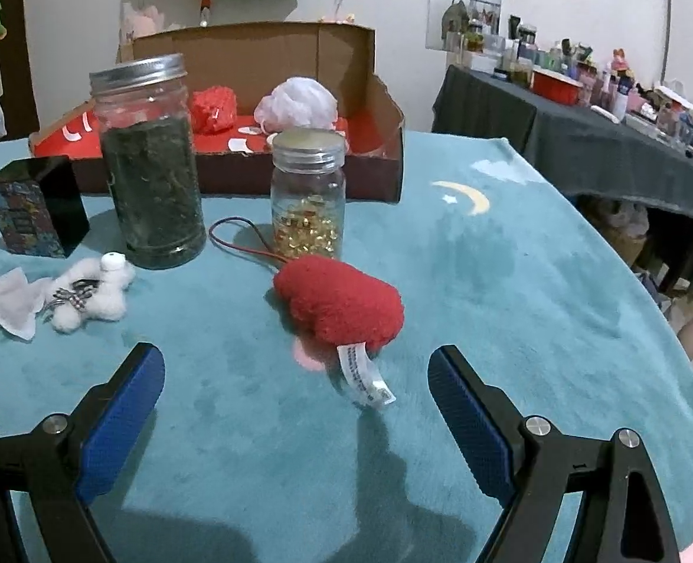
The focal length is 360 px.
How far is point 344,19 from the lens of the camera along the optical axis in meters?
1.02

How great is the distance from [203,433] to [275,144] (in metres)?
0.14

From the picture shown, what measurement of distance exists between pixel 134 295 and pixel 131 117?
10.1 centimetres

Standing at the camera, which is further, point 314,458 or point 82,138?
point 82,138

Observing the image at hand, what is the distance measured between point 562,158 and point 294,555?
2.893ft

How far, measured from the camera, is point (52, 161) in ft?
0.59

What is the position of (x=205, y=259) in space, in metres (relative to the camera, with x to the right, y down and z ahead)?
(-0.089, -0.013, 0.217)

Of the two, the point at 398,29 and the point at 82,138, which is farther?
the point at 398,29

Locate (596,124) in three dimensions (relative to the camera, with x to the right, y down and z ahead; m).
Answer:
(0.628, -0.353, 0.674)

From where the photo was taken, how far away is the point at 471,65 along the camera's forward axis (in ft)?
3.52

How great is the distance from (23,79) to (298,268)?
1.79m

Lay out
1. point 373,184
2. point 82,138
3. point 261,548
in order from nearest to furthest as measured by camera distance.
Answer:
point 261,548 < point 373,184 < point 82,138

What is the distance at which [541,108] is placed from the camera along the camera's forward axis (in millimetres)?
653

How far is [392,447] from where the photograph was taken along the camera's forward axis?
0.14 metres

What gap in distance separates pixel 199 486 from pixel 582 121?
0.93 meters

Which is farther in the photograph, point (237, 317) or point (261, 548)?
point (237, 317)

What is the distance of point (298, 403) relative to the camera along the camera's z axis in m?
0.15

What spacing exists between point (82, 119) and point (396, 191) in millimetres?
366

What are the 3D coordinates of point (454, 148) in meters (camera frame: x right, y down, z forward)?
(0.144, -0.167, 0.436)

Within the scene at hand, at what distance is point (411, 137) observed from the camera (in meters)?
0.45

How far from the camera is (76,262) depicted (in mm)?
200

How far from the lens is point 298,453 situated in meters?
0.13

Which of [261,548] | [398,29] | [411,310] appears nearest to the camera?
[261,548]
